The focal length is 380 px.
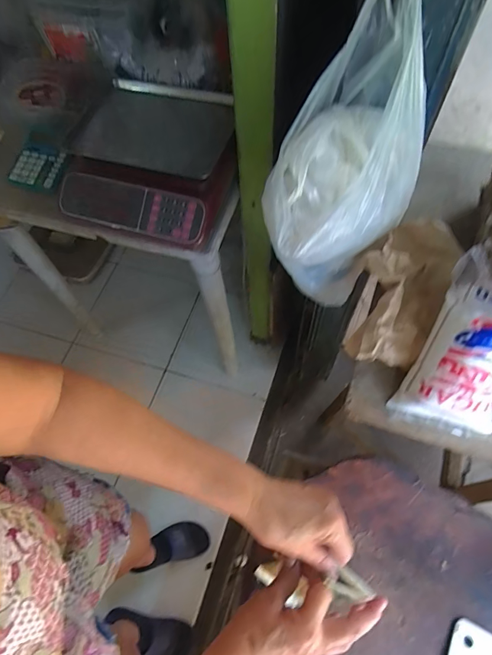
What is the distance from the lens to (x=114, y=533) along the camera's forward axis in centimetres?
50.3

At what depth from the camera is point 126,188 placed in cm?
75.9

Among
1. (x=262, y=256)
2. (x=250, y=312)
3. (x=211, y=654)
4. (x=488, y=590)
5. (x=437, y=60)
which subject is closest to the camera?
(x=211, y=654)

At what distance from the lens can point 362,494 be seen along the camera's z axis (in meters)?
0.483

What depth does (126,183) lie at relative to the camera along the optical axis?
2.488ft

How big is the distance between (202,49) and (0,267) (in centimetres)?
132.7

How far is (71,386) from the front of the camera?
334 mm

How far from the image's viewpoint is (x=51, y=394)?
0.314 m

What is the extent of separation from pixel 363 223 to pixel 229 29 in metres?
0.356

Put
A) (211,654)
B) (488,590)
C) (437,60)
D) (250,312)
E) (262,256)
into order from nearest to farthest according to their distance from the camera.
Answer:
(211,654), (488,590), (437,60), (262,256), (250,312)

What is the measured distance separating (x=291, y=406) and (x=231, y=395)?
22.9cm

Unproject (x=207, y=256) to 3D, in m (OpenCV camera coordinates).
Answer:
(-0.075, -0.136, 0.763)

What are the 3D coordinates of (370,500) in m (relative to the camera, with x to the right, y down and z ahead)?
(0.167, 0.233, 0.479)

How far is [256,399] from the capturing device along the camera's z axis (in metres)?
1.340

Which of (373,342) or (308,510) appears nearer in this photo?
(308,510)

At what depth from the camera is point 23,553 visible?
0.261 meters

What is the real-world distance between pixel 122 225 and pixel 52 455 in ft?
1.739

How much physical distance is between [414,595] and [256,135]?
30.26 inches

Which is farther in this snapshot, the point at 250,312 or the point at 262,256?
the point at 250,312

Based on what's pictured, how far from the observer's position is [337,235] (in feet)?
1.561

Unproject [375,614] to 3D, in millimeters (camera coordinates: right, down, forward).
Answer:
(131, 290, 348)

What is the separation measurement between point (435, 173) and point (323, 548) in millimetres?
692

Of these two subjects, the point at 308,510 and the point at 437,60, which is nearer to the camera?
the point at 308,510
